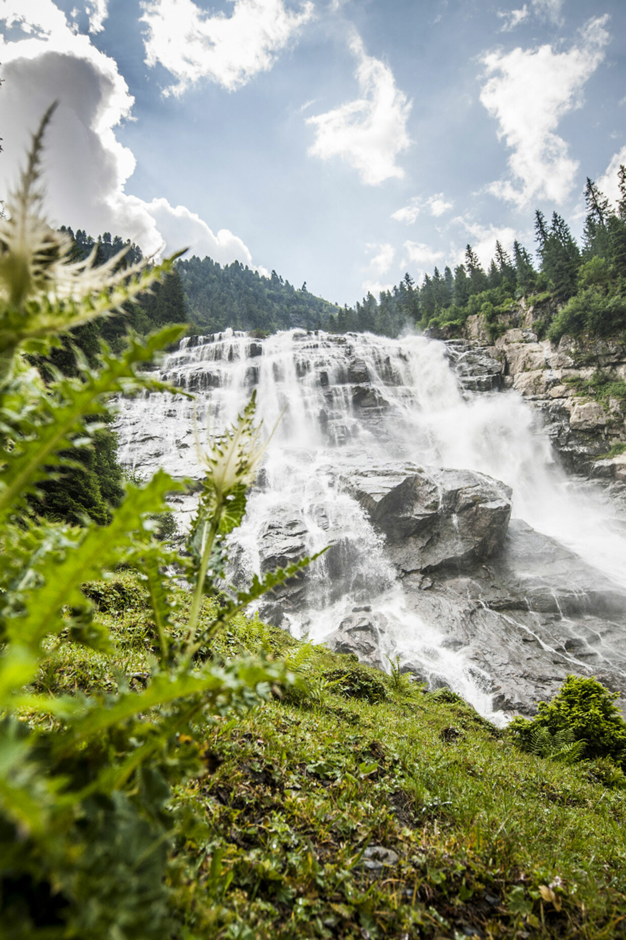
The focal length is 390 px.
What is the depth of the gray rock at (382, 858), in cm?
206.2
